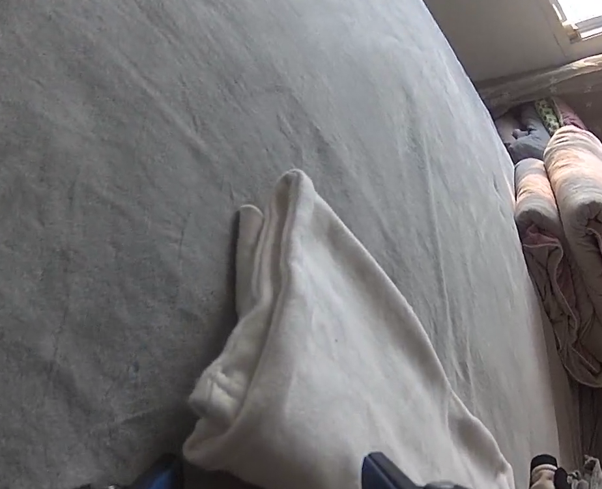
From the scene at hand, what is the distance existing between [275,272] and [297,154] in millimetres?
113

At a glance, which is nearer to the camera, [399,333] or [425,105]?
[399,333]

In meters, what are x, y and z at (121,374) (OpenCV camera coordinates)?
(-0.055, 0.039, 0.139)

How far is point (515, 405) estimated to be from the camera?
1.762 ft

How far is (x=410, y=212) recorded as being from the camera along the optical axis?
1.350 ft

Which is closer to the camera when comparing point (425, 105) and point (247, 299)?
point (247, 299)

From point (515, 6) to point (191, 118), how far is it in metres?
2.319

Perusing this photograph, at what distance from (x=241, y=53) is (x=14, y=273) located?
7.76 inches

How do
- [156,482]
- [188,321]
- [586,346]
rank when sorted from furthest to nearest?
[586,346]
[188,321]
[156,482]

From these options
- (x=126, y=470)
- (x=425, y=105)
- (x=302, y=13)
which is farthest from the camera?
(x=425, y=105)

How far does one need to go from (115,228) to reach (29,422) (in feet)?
0.235

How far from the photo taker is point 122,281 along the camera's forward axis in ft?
0.499

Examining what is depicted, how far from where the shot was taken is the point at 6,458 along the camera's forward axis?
0.322 ft

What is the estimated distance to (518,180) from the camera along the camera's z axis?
48.63 inches

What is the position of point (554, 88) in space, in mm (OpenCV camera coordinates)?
(1144, -764, 1943)

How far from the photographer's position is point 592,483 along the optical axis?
47.2 cm

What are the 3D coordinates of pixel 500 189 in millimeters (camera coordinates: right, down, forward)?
(409, -129, 954)

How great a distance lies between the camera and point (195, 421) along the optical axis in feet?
0.499

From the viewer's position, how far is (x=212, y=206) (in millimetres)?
202

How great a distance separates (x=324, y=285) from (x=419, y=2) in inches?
45.13

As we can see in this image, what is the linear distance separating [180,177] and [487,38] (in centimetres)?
232.8

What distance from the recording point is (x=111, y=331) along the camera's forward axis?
14.1 centimetres

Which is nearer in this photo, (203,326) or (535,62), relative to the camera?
(203,326)
